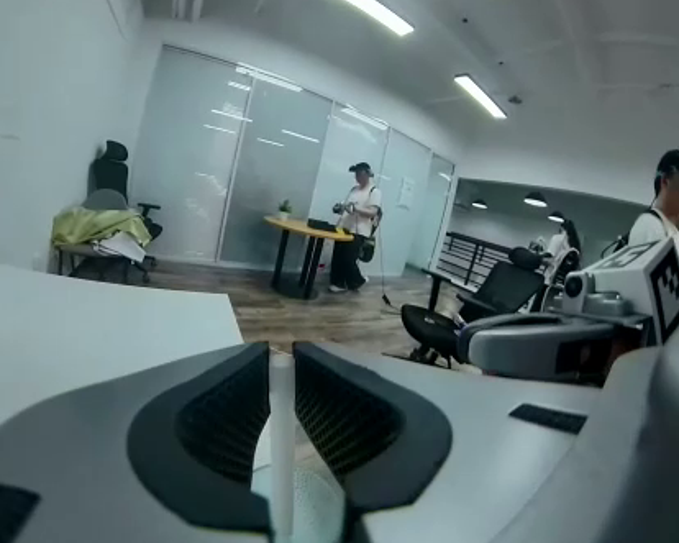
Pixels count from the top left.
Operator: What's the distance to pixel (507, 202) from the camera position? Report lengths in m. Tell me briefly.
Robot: It's about 5.04 m away.
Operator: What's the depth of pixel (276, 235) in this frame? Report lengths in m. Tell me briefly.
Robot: About 2.77 m from the camera.
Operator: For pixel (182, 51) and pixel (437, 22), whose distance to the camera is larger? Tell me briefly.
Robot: Pixel (437, 22), I'd say.
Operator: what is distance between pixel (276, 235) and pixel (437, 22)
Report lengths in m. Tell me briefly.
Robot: Just about 3.11 m.
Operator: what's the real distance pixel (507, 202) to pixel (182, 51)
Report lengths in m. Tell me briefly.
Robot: I get 6.31 m.
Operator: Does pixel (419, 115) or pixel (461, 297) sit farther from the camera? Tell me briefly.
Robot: That's pixel (419, 115).
